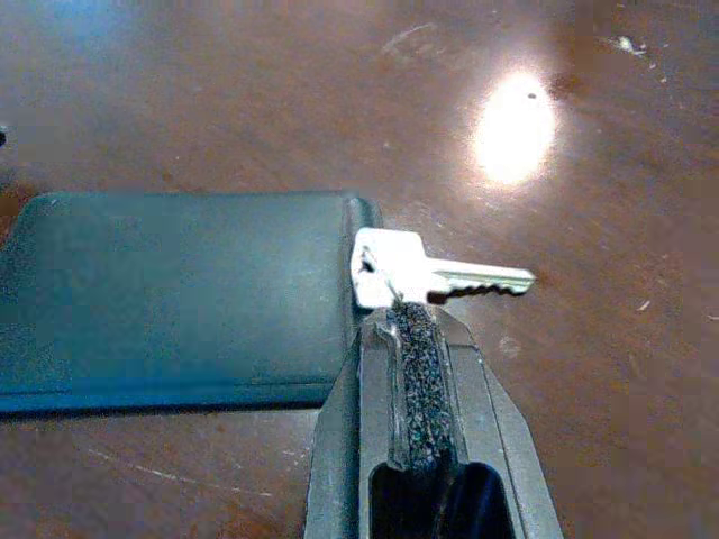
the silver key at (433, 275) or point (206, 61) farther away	point (206, 61)
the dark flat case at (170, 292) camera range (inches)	4.6
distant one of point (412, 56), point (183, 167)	point (412, 56)
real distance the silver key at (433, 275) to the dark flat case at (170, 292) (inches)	2.7
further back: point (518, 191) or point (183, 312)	point (518, 191)
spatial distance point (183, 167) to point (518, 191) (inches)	4.3
